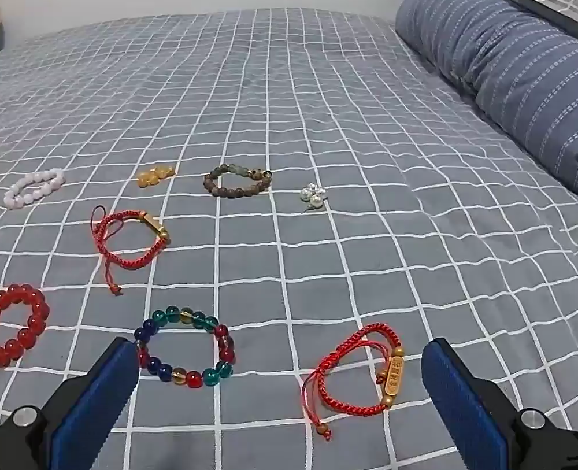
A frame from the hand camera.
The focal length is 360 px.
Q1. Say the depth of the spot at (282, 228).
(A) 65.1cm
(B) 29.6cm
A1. B

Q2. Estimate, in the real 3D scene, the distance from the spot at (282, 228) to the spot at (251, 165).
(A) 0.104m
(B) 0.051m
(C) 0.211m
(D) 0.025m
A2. A

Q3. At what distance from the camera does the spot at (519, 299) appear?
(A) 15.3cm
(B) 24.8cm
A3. B

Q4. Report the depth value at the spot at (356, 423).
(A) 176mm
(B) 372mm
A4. A

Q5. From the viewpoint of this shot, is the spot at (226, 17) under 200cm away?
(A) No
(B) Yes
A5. B

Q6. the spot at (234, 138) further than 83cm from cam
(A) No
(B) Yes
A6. A

